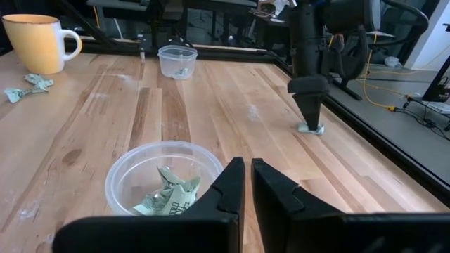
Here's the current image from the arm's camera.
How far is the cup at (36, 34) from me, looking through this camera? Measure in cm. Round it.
Roughly 42 cm.

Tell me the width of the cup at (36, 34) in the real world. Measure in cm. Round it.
Somewhere near 10 cm.

